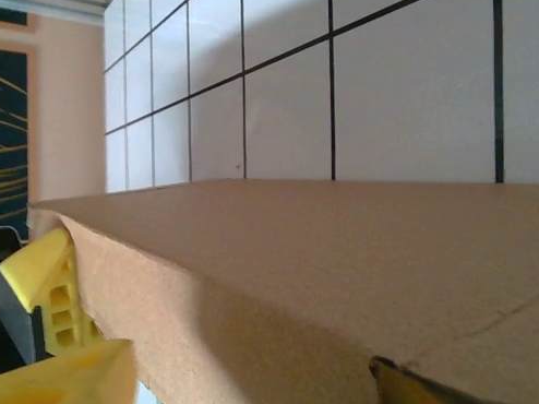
Input: In relation to the cardboard near 256,294, is the white tile near 415,70 right or left in the image?
Output: right
Input: If the robot picked up the cardboard near 256,294 and carried it to the white tile near 415,70, would that object end up farther from the camera or closer to it than where it started?
Output: farther
Input: Please state whether the white tile near 415,70 is down or up from the cardboard near 256,294 in the image frame.
Output: up
